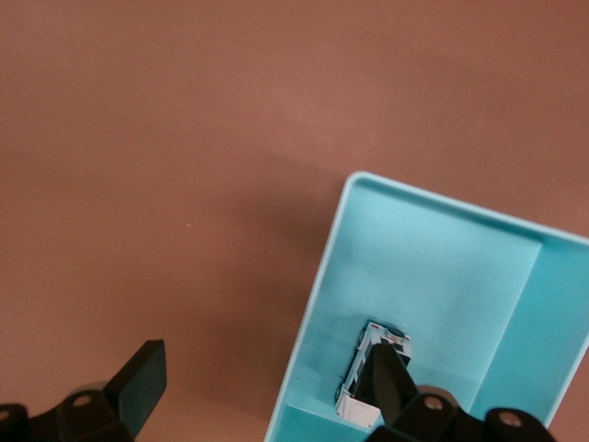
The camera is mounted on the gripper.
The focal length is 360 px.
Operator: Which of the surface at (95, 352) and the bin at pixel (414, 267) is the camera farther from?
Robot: The surface at (95, 352)
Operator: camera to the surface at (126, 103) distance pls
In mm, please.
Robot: About 419 millimeters
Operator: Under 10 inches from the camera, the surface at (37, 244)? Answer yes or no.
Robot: No
